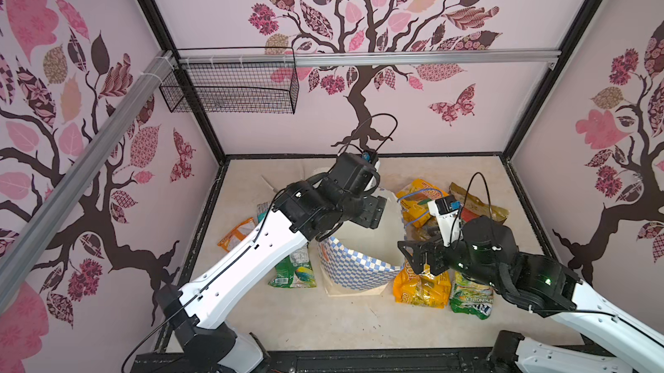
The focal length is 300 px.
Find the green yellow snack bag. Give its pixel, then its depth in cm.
(465, 296), 85.3 cm
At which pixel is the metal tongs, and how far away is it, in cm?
(268, 184), 112.3 cm
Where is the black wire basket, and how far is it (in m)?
(218, 88), 1.242 m
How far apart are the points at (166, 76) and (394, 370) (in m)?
1.015
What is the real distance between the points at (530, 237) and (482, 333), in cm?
38.2
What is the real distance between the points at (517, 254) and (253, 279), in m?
0.419
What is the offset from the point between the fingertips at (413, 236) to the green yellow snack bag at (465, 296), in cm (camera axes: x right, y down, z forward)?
18.3, 20.0, 18.3
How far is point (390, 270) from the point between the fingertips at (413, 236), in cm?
9.6
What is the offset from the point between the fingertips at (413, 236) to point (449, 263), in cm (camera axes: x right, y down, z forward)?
4.7, 3.3, -10.3
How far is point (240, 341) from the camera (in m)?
0.547
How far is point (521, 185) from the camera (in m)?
1.203
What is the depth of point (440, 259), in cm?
57.7
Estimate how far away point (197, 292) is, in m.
0.409
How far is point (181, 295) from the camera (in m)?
0.411
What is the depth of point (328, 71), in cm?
99.8
